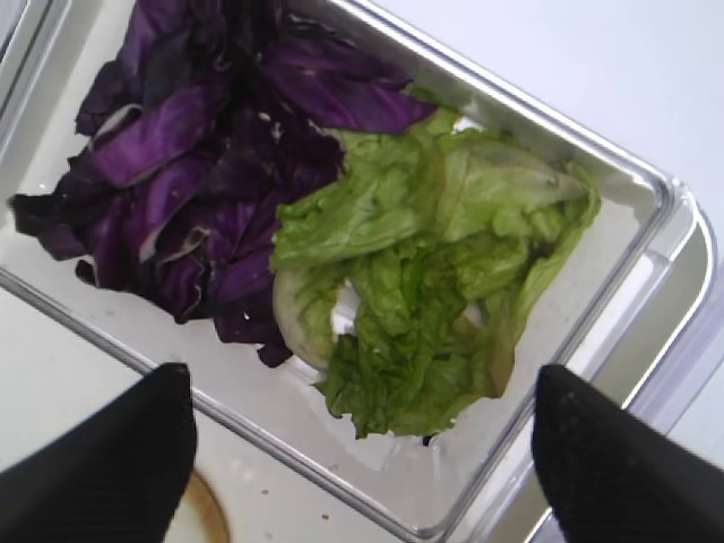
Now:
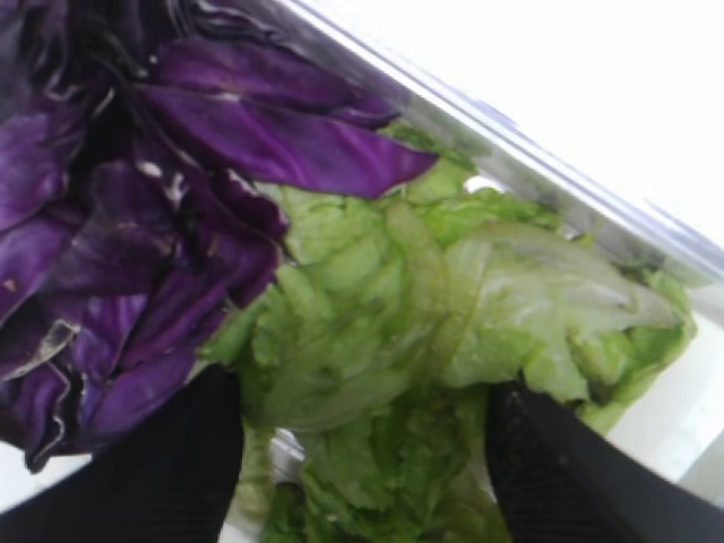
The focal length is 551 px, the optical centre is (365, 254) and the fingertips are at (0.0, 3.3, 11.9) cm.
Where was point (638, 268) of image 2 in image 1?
[559, 160]
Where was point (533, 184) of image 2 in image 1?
[497, 117]
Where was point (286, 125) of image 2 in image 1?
[343, 89]
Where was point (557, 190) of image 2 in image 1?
[512, 115]
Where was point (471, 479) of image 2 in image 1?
[466, 321]
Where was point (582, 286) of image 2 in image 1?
[525, 174]
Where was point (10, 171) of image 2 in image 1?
[177, 123]
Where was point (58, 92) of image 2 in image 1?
[221, 65]
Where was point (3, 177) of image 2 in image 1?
[173, 127]
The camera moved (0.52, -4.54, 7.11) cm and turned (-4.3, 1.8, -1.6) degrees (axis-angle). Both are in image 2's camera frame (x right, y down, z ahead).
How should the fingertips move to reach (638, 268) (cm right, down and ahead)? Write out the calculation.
In image 1: (559, 160)
Lens distortion: small
Without the rotation = (559, 160) rotated by (4.3, -1.8, 1.6) degrees = (546, 123)
Parallax in y = 123 − 268 = -145 px
Pixels from centre = 123 − 254 = -131 px
Depth = (focal length × move down − pixels from centre × move ahead) ÷ parallax = (551 × (-4.54) − (-131) × 7.11) ÷ (-145) = (-2501.54 − (-931.41)) ÷ (-145) = -1570.13 ÷ (-145) = 10.8 cm
Right of the camera = (x − centre x) × depth ÷ focal length = (638 − 365) × 10.8 ÷ 551 = 5.4 cm
Down from the camera = (y − centre y) × depth ÷ focal length = (268 − 254) × 10.8 ÷ 551 = 0.3 cm
Offset = (right, down, depth) − fingertips = (5.4, 0.3, 10.8) − (0.0, 3.3, 11.9) = (5.4, -3.0, -1.1) cm
Between the fingers? no
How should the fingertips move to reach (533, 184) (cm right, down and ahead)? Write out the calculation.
In image 1: (497, 117)
Lens distortion: small
Without the rotation = (497, 117) rotated by (4.3, -1.8, 1.6) degrees = (486, 77)
Parallax in y = 77 − 184 = -107 px
Pixels from centre = 77 − 254 = -177 px
Depth = (focal length × move down − pixels from centre × move ahead) ÷ parallax = (551 × (-4.54) − (-177) × 7.11) ÷ (-107) = (-2501.54 − (-1258.47)) ÷ (-107) = -1243.07 ÷ (-107) = 11.6 cm
Right of the camera = (x − centre x) × depth ÷ focal length = (533 − 365) × 11.6 ÷ 551 = 3.5 cm
Down from the camera = (y − centre y) × depth ÷ focal length = (184 − 254) × 11.6 ÷ 551 = -1.5 cm
Offset = (right, down, depth) − fingertips = (3.5, -1.5, 11.6) − (0.0, 3.3, 11.9) = (3.5, -4.8, -0.3) cm
Between the fingers? no
